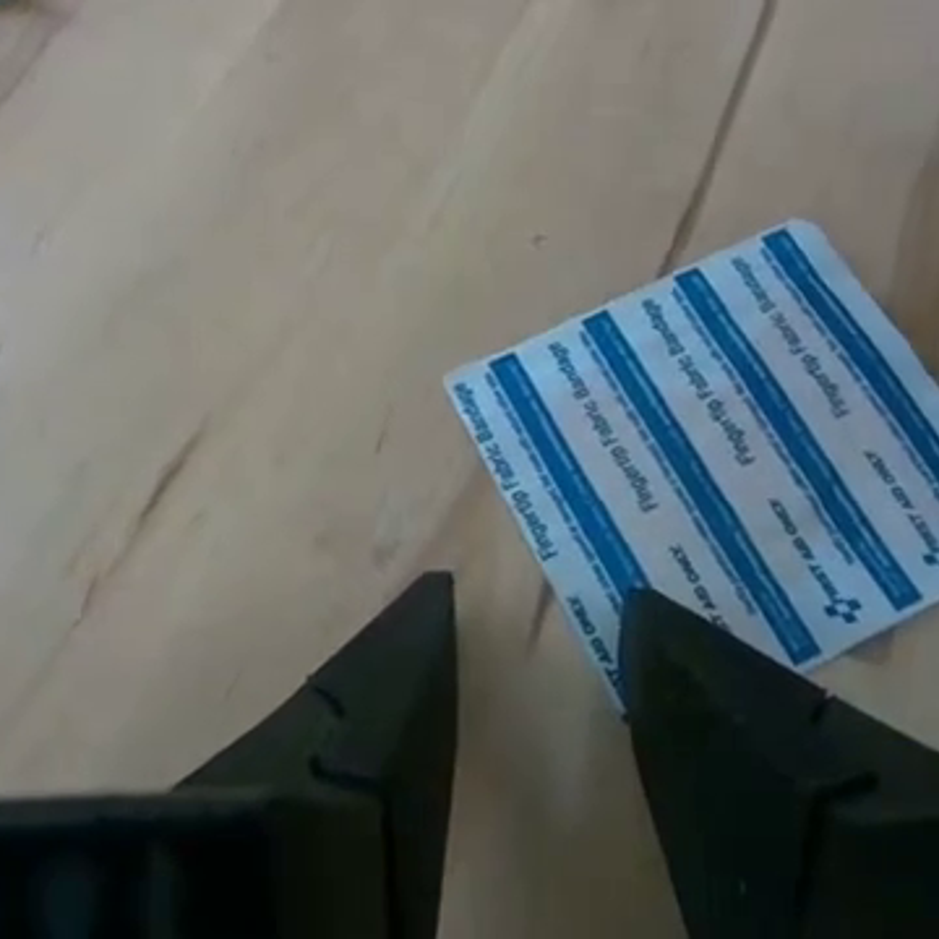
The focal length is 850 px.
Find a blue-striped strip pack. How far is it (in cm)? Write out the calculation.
Position in the image: (739, 465)
Endpoints: (655, 283), (845, 649)
Apparent span = sqrt((845 - 655)^2 + (649 - 283)^2) = 412 px
True span: about 5.3 cm
Distance from the camera = focal length * true span / apparent span = 850 * 5.3 / 412 = 10.9 cm
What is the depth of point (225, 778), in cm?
6.0
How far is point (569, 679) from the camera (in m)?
0.097
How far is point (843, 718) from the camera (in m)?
0.071
